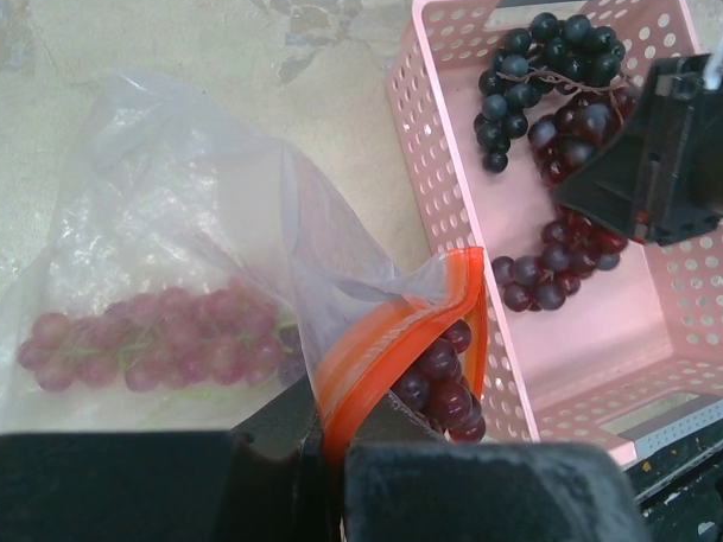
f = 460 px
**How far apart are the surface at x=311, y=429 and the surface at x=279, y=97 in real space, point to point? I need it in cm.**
Around 28.4 cm

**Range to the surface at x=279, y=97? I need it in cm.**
Around 31.7 cm

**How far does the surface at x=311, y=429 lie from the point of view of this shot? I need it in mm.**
Around 78 mm

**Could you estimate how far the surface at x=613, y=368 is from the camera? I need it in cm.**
Around 36.1 cm

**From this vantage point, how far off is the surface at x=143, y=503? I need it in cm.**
Around 3.0 cm

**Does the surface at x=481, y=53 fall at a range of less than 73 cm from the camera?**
Yes

